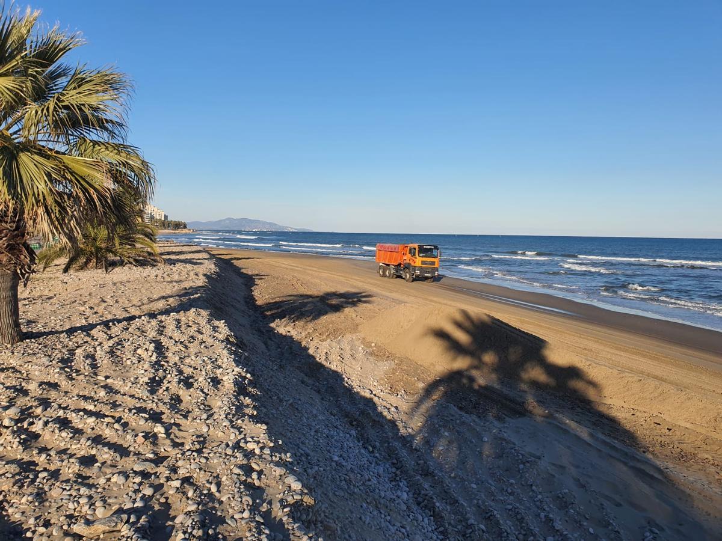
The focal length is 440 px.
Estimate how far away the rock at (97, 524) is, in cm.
310.2
